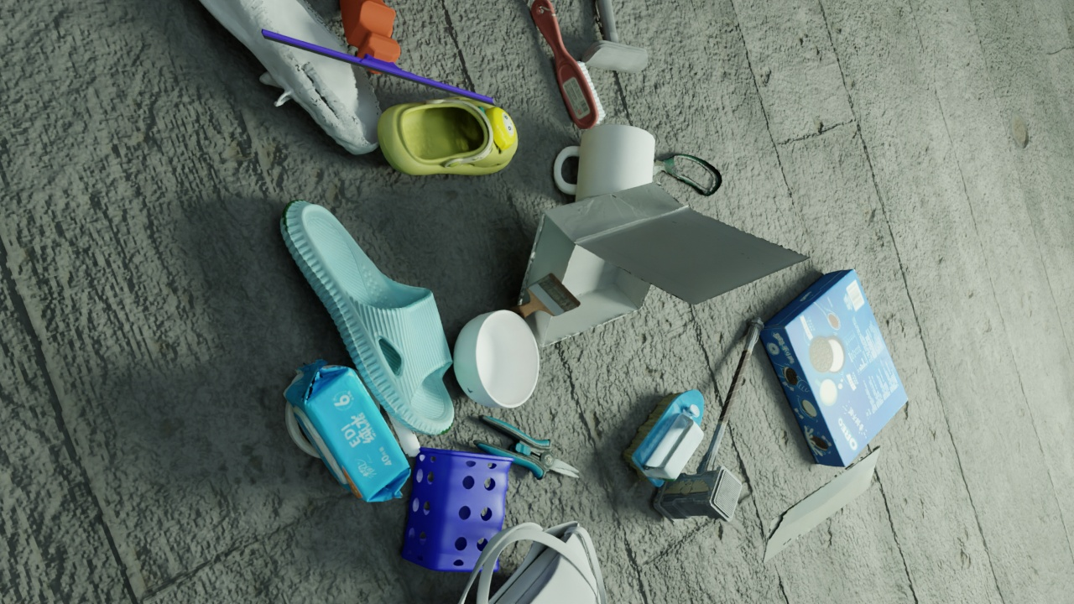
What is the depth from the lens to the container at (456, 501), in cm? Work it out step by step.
Edges: (464, 451), (448, 571)
Real size parallel to the image plane ≈ 12.4 cm
Size in pixels = √((464 - 448)² + (571 - 451)²) = 121 px
Focal length ≈ 770 px
Distance = focal length · real size / size in pixels = 770 · 12.4 / 121 = 78.9 cm
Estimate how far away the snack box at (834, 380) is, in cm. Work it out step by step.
Edges: (802, 291), (866, 444)
Real size parallel to the image plane ≈ 25.0 cm
Size in pixels = √((866 - 802)² + (444 - 291)²) = 166 px
Distance = focal length · real size / size in pixels = 770 · 25.0 / 166 = 116.0 cm
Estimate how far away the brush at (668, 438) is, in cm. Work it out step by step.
Edges: (702, 394), (639, 474)
Real size parallel to the image plane ≈ 12.7 cm
Size in pixels = √((702 - 639)² + (474 - 394)²) = 102 px
Distance = focal length · real size / size in pixels = 770 · 12.7 / 102 = 95.9 cm
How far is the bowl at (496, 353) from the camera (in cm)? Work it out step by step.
Edges: (496, 310), (496, 408)
Real size parallel to the image plane ≈ 10.6 cm
Size in pixels = 408 - 310 = 98 px
Distance = focal length · real size / size in pixels = 770 · 10.6 / 98 = 83.3 cm
